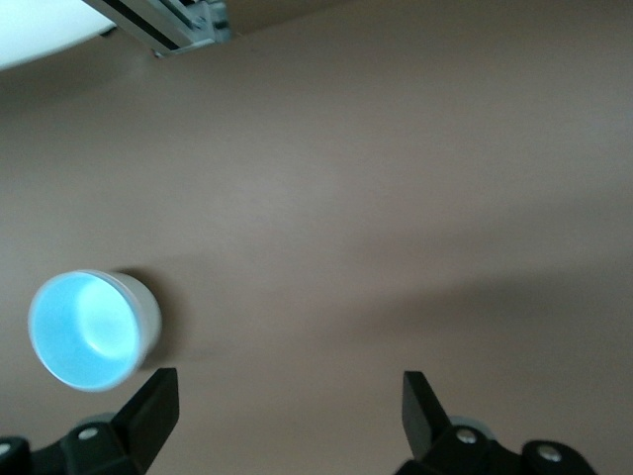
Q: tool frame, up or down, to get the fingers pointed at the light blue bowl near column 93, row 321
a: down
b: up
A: a
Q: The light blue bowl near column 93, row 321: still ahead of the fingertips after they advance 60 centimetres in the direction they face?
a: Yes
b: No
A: b
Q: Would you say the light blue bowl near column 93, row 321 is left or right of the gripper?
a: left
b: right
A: a
